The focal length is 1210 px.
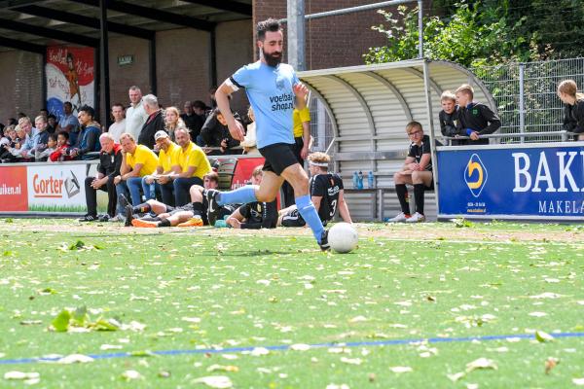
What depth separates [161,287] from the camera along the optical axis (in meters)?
8.59

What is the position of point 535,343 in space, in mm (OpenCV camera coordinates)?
(1176, 721, 5828)

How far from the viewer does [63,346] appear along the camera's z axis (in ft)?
19.4

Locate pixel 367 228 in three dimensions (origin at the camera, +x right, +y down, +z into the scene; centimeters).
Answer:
(103, 46, 1652)

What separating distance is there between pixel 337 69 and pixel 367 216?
2748 millimetres

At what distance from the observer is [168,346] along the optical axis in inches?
231

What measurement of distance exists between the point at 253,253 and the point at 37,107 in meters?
33.2

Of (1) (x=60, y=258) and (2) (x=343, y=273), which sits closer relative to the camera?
(2) (x=343, y=273)

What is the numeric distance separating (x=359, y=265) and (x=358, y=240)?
2.68m

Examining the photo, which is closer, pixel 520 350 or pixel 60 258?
pixel 520 350

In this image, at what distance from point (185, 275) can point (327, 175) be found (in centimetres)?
756

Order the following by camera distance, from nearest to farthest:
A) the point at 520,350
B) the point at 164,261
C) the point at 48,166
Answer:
the point at 520,350 → the point at 164,261 → the point at 48,166

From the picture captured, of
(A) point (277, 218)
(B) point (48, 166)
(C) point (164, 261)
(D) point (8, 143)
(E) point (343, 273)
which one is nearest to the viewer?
(E) point (343, 273)

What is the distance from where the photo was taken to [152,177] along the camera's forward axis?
19.8m

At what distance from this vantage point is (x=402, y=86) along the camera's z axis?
19.4 m

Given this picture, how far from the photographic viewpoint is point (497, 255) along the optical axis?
11.1 meters

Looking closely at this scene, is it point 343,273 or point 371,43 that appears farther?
point 371,43

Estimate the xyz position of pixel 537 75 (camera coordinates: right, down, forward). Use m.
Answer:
(3.89, -1.89, 19.11)

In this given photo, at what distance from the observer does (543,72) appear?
62.6 feet

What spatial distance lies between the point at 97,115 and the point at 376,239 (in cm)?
2662

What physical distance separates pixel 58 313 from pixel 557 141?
11.5 metres

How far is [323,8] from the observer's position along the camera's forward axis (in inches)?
1007

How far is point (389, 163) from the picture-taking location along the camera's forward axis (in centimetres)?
1994
